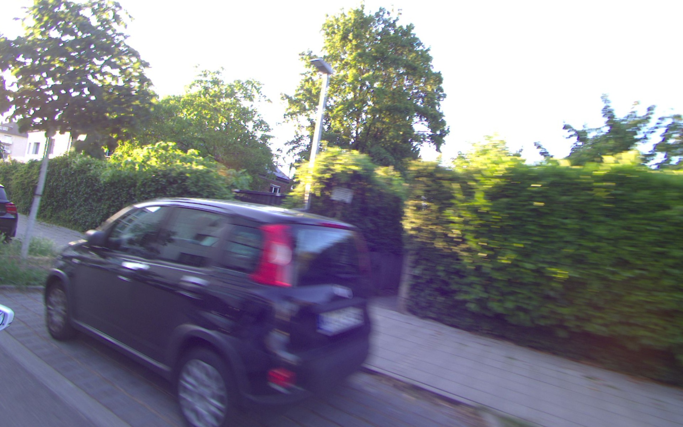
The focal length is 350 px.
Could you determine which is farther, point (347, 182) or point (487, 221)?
point (347, 182)

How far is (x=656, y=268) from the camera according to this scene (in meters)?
4.32

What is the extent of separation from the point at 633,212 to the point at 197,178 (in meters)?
9.32

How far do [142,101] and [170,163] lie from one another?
6566 millimetres

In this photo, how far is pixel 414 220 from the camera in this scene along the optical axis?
605 cm

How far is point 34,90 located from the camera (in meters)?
5.56

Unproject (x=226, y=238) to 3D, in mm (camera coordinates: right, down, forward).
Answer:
(-807, 105, 2423)

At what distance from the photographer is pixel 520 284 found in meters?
5.33

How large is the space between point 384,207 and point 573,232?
13.7ft

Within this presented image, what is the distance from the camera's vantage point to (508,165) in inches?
233

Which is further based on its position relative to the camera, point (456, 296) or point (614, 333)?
point (456, 296)

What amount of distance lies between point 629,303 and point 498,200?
2027 millimetres

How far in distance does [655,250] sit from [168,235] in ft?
17.9

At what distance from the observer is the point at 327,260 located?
2.87m

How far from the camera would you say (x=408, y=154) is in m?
19.1

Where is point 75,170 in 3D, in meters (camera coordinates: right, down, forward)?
(-9.93, -1.88, 13.05)

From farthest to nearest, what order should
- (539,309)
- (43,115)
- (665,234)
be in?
(43,115) → (539,309) → (665,234)

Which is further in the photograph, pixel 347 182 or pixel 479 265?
pixel 347 182

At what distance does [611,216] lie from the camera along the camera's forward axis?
4.59 meters

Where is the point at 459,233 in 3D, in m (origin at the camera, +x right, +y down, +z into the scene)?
(1.86, 0.16, 5.62)

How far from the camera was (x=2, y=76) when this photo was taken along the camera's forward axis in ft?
16.8

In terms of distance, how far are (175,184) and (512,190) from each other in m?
8.67

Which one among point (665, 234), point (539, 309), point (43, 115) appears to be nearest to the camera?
point (665, 234)
